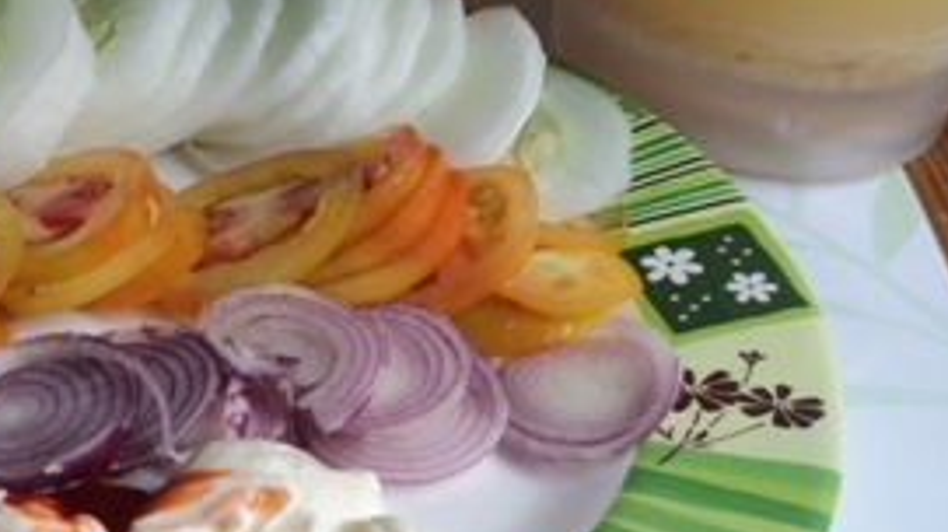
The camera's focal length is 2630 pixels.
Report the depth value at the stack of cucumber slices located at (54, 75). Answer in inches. 18.6 in
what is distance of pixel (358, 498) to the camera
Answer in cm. 41.8 cm
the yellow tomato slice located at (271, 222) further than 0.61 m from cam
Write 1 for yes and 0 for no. 0
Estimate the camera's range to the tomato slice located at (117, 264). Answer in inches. 18.2 in
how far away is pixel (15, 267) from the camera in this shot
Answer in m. 0.463 m
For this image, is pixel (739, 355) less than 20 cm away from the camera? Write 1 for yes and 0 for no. 0
